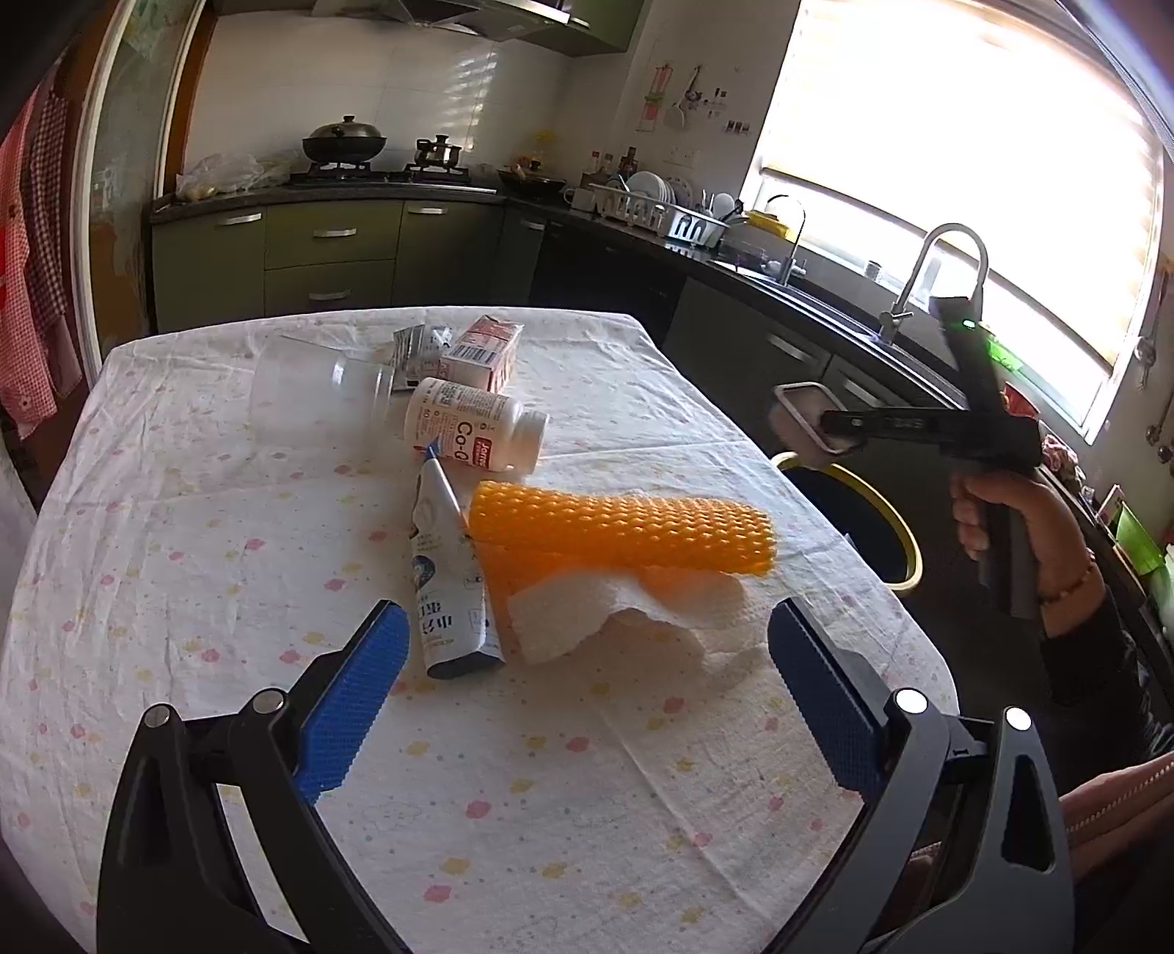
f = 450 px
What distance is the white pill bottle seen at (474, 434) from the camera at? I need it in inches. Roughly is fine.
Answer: around 10 inches
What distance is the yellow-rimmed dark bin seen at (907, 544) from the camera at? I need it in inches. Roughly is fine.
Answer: around 18 inches
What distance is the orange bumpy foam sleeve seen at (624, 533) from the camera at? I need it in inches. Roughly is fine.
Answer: around 8 inches
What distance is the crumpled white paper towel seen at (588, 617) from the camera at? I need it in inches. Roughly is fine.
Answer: around 7 inches
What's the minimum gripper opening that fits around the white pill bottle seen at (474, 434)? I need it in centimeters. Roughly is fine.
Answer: around 4 centimeters
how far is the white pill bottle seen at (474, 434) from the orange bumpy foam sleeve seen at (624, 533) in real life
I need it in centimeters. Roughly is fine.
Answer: around 11 centimeters
